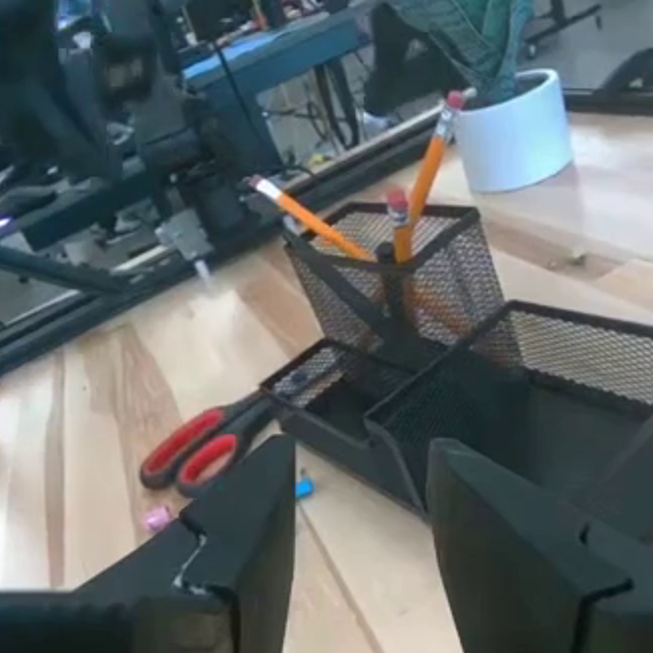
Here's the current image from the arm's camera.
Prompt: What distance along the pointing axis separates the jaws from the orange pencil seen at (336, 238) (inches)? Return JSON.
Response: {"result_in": 10.0}

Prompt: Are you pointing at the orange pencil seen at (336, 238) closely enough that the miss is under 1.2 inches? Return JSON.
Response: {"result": true}

